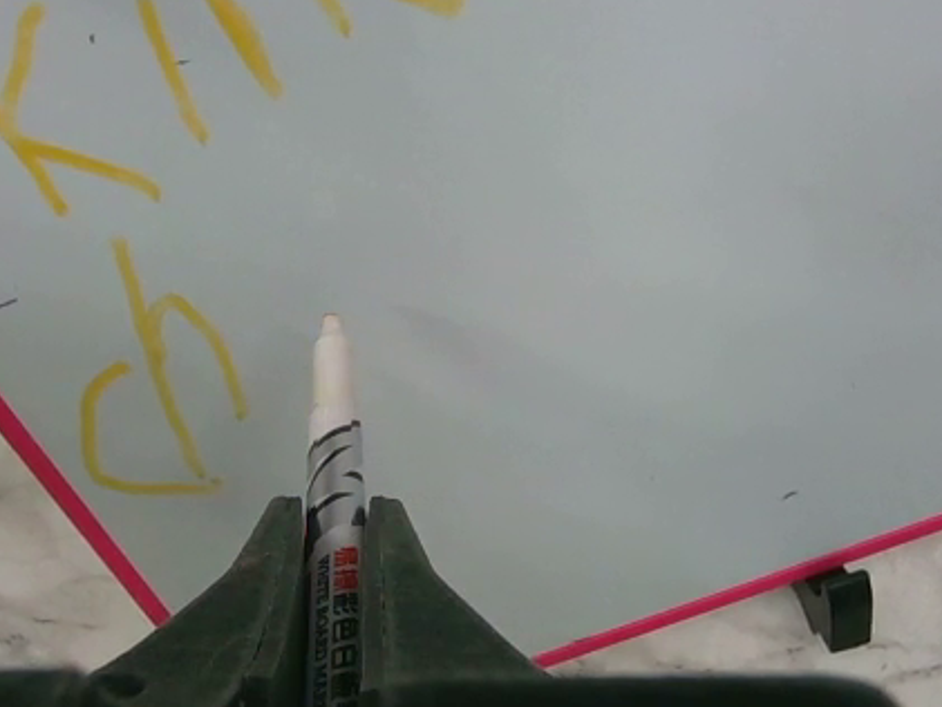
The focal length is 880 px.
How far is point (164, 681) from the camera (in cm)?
7.9
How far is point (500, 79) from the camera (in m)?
0.186
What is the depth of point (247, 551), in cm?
12.1
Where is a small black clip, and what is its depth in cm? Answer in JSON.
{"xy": [835, 600], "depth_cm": 25.8}
